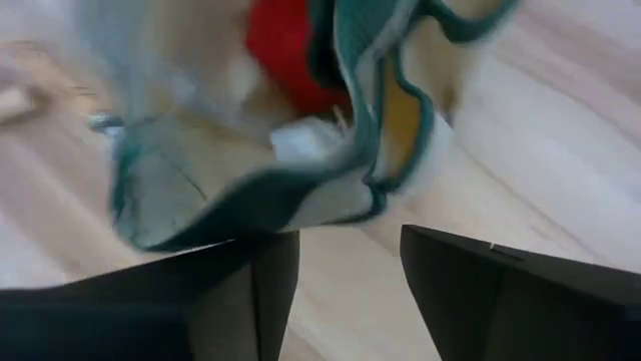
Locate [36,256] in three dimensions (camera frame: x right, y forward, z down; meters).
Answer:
(-0.203, 0.230, 0.054)

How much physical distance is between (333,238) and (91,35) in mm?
221

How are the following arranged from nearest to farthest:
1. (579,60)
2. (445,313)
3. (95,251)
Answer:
1. (445,313)
2. (579,60)
3. (95,251)

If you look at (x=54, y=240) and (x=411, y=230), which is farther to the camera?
(x=54, y=240)

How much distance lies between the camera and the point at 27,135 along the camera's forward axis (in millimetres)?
235

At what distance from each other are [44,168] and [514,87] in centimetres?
31.8

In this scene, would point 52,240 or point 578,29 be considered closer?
point 578,29

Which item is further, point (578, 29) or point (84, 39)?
point (84, 39)

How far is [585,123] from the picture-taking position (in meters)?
0.181

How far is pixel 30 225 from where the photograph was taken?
231 millimetres

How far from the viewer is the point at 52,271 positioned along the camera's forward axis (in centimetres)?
22.7

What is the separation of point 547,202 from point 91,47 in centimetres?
31.3

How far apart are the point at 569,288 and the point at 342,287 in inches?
6.32

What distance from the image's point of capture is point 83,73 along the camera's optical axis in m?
0.230

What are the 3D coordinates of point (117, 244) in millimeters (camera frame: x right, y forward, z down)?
(-139, 221, 44)

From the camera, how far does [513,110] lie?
0.187 m

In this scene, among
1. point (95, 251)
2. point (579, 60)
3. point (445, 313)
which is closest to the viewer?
point (445, 313)

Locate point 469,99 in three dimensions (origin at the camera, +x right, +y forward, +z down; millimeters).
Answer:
(88, 191, -48)

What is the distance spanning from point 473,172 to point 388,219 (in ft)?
0.184

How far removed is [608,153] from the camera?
0.178 m

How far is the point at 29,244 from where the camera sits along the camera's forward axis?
0.231 meters

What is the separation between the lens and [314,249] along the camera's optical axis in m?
0.201

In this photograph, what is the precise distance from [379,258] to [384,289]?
0.019m
